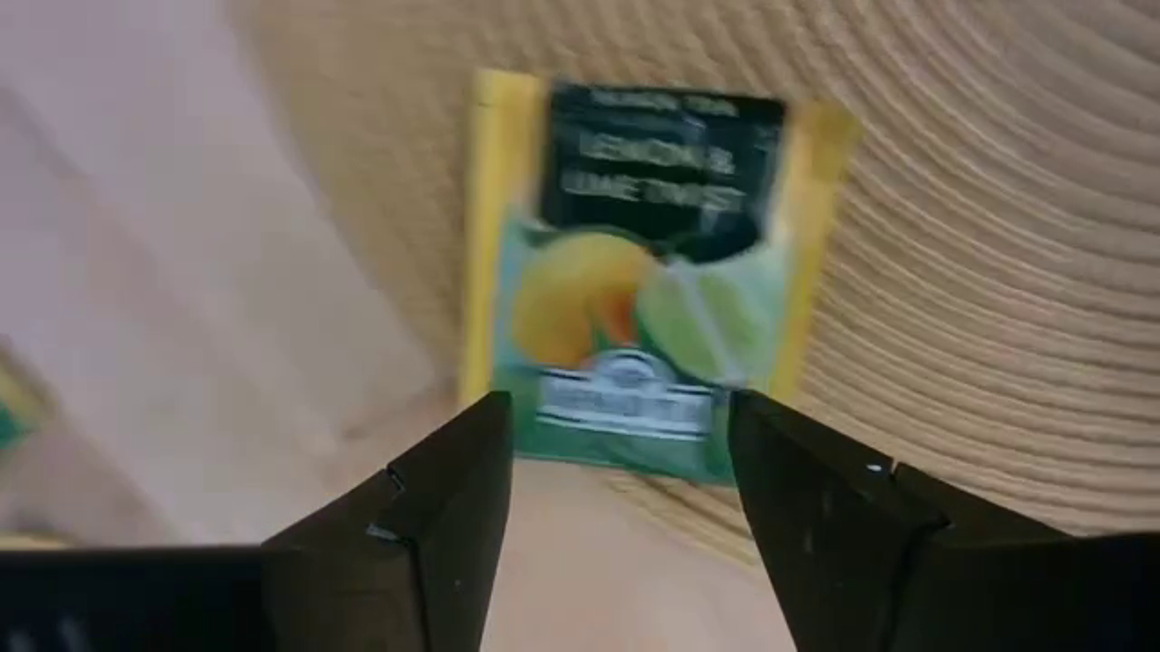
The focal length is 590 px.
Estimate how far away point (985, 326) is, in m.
0.113
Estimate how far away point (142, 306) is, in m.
0.133
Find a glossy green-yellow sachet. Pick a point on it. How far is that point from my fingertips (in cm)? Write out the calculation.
Where the fingertips would meet: at (634, 420), depth: about 10.9 cm
Glossy green-yellow sachet: at (624, 281), depth: about 11.1 cm
Ahead = object depth - fingertip depth = 11.1 - 10.9 = 0.2 cm
Right of the fingertips: about -0.2 cm
Down from the fingertips: about -2.6 cm
Distance = sqrt(ahead^2 + right^2 + down^2) = sqrt(0.2^2 + (-0.2)^2 + (-2.6)^2) = 2.6 cm
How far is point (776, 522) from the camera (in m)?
0.093
